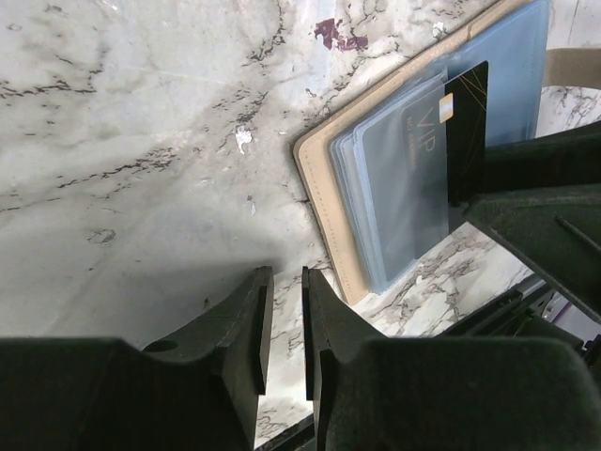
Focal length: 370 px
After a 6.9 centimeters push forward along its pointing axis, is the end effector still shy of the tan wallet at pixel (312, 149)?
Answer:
No
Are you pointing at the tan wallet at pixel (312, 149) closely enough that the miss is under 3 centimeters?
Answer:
No
